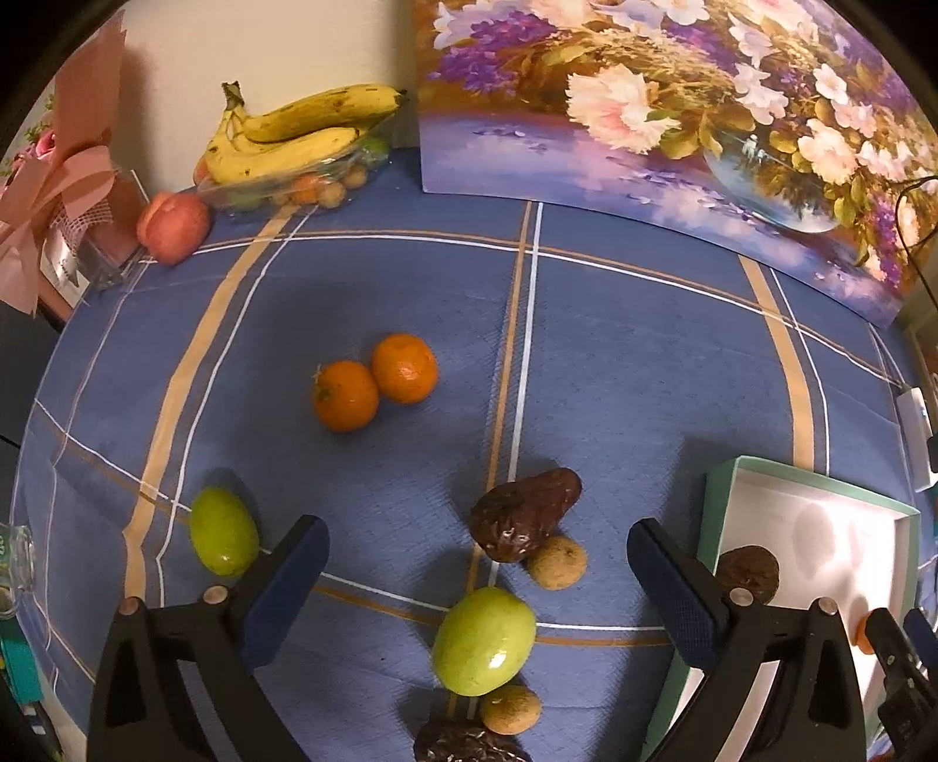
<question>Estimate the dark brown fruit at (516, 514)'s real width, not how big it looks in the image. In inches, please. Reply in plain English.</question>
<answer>To fit around the dark brown fruit at (516, 514), the fingers should spread 1.2 in.</answer>
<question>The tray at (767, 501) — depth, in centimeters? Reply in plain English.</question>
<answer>From the viewpoint of this photo, the tray at (767, 501) is 15.9 cm away.</answer>
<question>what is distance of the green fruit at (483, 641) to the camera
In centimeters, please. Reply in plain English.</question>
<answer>The camera is separated from the green fruit at (483, 641) by 11.6 cm.</answer>
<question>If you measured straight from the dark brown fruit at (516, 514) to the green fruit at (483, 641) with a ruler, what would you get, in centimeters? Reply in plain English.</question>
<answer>The estimated distance from the green fruit at (483, 641) to the dark brown fruit at (516, 514) is 5.4 cm.</answer>
